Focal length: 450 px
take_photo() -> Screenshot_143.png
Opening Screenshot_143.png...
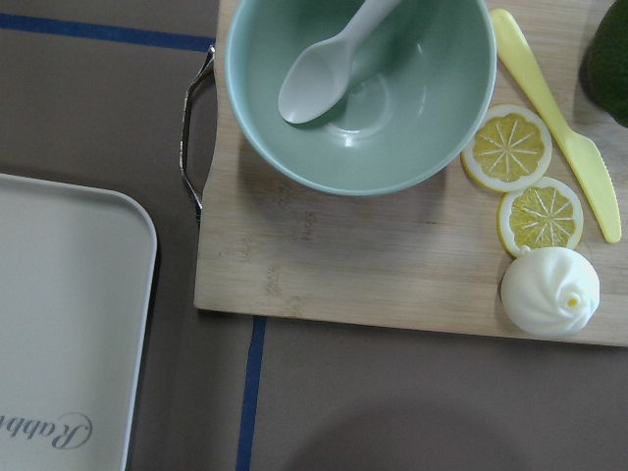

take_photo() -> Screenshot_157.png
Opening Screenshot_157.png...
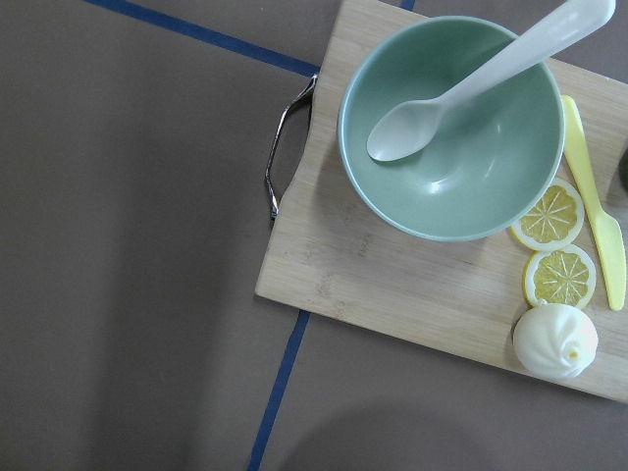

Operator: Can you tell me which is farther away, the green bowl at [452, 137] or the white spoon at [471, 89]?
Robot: the green bowl
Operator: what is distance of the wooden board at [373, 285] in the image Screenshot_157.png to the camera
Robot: ~0.354 meters
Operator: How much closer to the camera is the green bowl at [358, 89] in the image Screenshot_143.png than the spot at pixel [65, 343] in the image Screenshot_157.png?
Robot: 0.076 meters
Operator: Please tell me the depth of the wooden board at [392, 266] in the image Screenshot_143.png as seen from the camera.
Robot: ~0.306 meters
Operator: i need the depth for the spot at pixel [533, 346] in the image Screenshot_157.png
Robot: ~0.336 meters
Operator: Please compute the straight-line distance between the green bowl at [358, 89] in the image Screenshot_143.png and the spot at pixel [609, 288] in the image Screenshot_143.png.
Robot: ~0.221 meters
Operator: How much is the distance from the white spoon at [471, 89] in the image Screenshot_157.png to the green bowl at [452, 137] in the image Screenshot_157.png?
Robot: ~0.048 meters
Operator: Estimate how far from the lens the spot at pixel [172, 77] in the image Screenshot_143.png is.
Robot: ~0.306 meters
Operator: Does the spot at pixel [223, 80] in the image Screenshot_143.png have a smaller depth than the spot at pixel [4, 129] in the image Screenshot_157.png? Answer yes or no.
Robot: yes
